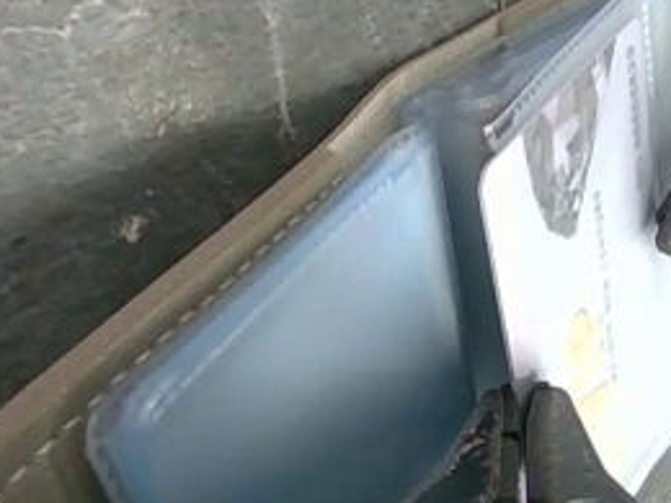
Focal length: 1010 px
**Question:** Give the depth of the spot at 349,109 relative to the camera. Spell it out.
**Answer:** thirteen centimetres

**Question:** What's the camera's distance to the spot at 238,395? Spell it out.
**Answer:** ten centimetres

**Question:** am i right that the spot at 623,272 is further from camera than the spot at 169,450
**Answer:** yes

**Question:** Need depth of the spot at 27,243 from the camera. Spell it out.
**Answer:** eleven centimetres

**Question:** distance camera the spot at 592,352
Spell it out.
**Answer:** sixteen centimetres

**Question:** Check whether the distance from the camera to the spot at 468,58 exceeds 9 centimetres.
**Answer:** yes

